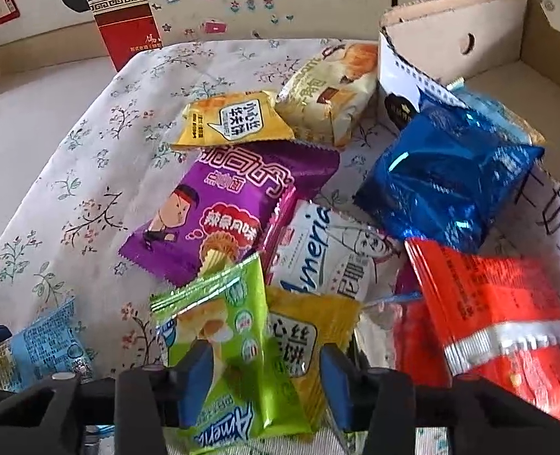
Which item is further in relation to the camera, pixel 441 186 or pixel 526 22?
pixel 526 22

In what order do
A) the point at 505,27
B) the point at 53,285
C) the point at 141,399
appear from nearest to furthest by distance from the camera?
the point at 141,399, the point at 53,285, the point at 505,27

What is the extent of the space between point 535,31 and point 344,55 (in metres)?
0.198

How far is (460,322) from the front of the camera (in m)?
0.138

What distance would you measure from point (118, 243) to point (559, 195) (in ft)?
0.855

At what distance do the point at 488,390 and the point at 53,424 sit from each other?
0.091 metres

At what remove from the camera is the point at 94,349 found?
0.696ft

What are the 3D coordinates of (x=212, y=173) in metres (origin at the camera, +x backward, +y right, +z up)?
(-0.238, -0.039, 0.032)

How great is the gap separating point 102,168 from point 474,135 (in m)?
0.261

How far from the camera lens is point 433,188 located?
0.193 meters

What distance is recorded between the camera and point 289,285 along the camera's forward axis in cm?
20.0

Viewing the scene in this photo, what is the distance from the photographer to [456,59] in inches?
11.44

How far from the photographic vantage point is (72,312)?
21.2 centimetres

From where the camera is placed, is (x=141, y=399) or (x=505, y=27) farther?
(x=505, y=27)

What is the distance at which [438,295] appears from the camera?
148 millimetres

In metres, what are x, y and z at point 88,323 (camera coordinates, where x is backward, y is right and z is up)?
(-0.222, -0.115, -0.056)

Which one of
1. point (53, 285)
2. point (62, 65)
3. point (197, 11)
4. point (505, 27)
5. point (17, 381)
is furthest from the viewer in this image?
point (62, 65)

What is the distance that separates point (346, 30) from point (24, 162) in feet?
2.576

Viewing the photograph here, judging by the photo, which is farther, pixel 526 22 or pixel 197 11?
pixel 197 11

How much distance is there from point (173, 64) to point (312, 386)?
0.351m

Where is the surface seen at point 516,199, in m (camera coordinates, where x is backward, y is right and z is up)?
(-0.200, 0.130, 0.018)

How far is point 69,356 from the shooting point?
19.1 centimetres

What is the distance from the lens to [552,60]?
11.71 inches
